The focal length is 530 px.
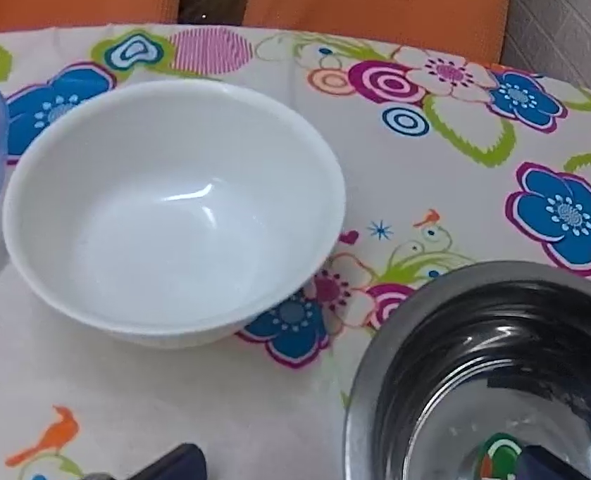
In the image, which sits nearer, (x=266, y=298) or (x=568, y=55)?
(x=266, y=298)

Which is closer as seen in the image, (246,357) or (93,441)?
(93,441)

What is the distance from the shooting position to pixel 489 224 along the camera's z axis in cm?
24.6

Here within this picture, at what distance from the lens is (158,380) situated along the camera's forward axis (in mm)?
174

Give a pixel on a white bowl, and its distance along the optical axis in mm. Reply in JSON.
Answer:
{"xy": [172, 208], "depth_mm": 220}

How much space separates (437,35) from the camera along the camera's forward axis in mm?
717

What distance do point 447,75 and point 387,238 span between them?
16.3 centimetres

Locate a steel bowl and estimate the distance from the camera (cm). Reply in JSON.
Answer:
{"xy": [531, 363], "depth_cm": 15.9}

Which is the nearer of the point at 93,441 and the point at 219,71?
the point at 93,441

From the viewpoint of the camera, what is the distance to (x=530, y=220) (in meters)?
0.254

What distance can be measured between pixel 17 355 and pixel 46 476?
0.047m

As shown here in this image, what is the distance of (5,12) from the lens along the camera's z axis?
2.030 feet

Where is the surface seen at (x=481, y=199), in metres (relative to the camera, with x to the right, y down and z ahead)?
(0.094, -0.023, 0.257)

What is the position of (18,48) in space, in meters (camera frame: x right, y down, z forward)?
(-0.181, -0.129, 0.290)

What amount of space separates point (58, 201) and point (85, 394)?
0.232 ft

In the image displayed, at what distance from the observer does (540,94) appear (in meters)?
0.345

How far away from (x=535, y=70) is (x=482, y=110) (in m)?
0.641

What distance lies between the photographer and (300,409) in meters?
0.174

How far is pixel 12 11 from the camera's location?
0.620 m
